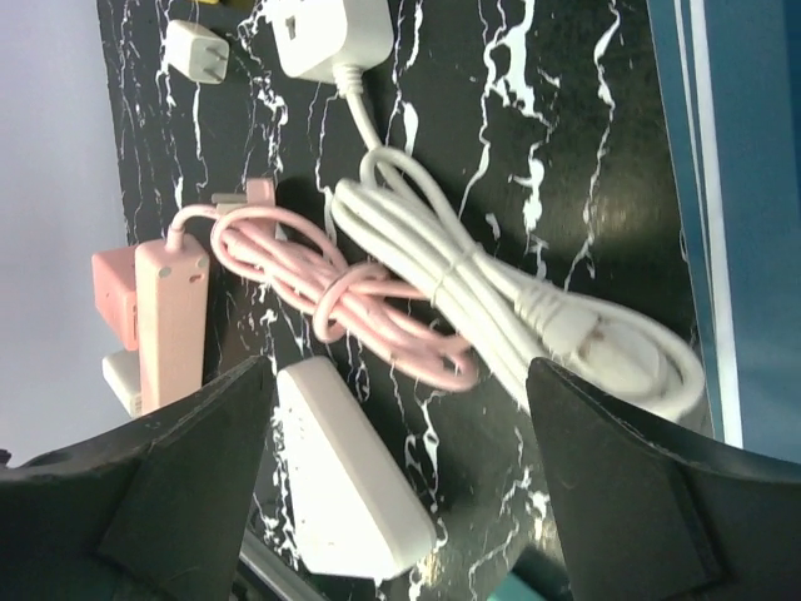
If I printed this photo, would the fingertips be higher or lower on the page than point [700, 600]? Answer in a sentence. In the photo, the fingertips appear higher than point [700, 600].
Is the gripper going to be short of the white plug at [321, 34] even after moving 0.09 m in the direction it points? Yep.
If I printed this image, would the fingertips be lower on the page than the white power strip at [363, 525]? Nope.
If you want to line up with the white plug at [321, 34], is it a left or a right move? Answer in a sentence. I'd say left.
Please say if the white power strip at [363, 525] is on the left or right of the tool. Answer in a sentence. I'm going with left.
